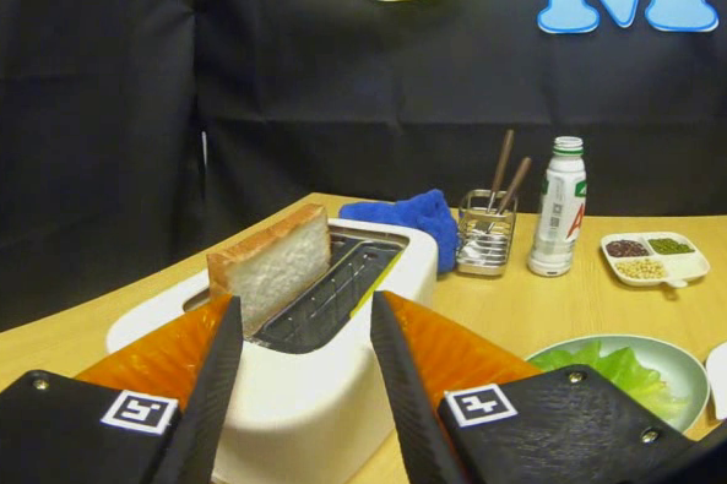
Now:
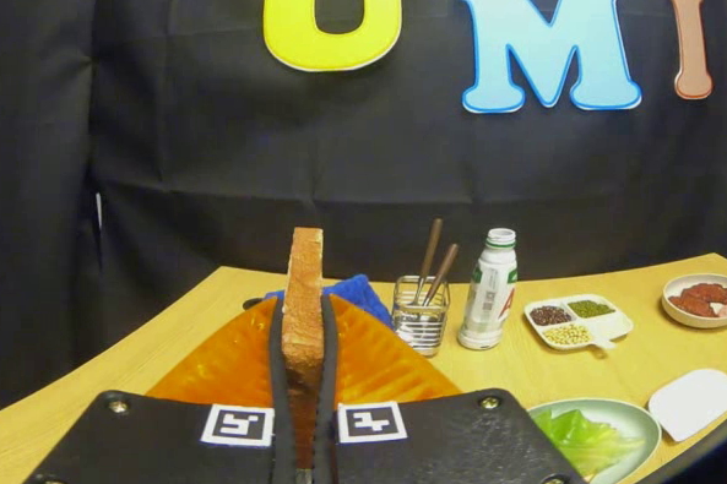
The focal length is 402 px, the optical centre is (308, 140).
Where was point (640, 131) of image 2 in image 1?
[721, 58]
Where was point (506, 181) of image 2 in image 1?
[586, 103]
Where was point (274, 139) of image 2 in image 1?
[362, 67]
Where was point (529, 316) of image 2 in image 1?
[604, 248]
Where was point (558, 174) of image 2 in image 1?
[638, 99]
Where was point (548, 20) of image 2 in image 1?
out of view
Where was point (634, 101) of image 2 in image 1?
[711, 23]
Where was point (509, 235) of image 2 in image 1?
[576, 142]
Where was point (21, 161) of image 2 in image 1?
[129, 101]
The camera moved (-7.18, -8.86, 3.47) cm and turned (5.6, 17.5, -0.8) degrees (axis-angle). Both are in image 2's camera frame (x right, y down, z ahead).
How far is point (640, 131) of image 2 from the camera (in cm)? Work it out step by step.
In image 1: (721, 58)
Lens distortion: too large to triangulate
Depth by eye ≈ 59.4 cm
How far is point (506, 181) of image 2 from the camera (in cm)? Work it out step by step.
In image 1: (586, 103)
Lens distortion: too large to triangulate
Depth by eye ≈ 67.2 cm
